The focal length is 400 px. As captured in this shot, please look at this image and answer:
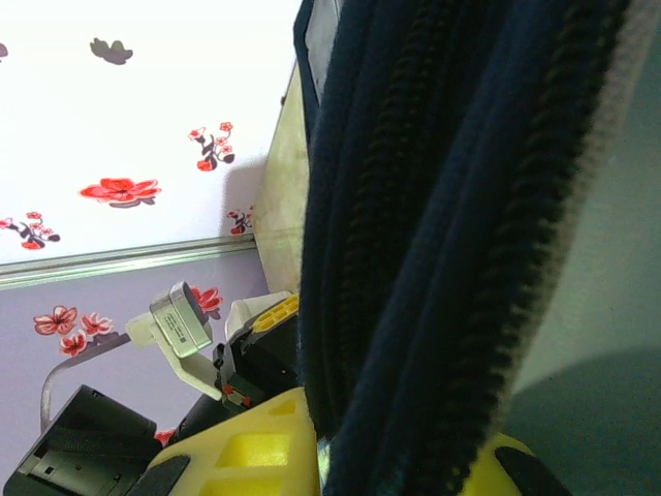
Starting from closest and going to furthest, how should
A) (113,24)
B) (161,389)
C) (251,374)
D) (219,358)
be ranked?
(251,374)
(219,358)
(113,24)
(161,389)

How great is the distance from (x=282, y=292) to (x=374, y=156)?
625 mm

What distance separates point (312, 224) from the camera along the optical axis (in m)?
0.074

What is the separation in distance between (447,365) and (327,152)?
4.1 cm

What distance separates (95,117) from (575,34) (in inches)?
23.61

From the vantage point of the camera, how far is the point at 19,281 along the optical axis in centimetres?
73.6

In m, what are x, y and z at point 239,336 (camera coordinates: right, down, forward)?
(-0.068, 0.063, 0.291)

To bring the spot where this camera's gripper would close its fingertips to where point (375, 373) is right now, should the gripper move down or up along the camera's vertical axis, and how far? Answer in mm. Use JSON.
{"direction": "up", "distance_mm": 19}

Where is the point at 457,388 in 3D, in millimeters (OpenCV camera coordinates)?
(16, 18, 51)

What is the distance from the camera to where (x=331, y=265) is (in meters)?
0.072

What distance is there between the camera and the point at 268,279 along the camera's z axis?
31.49 inches

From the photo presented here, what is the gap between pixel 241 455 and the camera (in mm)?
71

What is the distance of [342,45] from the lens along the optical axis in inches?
2.76

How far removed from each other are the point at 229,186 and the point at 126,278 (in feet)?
0.977

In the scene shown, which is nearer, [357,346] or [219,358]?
[357,346]

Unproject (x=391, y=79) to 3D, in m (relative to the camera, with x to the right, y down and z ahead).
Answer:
(0.010, -0.028, 0.066)

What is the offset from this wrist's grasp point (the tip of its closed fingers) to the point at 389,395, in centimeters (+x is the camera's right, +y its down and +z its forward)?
(0.6, -1.6, -3.7)

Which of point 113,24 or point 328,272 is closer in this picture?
point 328,272

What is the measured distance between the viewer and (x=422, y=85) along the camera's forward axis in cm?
6.5

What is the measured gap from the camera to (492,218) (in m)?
0.051

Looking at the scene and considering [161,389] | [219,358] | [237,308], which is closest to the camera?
[219,358]

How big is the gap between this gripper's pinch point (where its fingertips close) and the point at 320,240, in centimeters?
4.3

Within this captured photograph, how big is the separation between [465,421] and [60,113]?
606 mm

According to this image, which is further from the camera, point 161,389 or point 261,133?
point 161,389

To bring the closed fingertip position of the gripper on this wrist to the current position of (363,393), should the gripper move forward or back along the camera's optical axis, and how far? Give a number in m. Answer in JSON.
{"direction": "back", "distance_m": 0.035}

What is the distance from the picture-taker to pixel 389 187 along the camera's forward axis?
2.68 inches
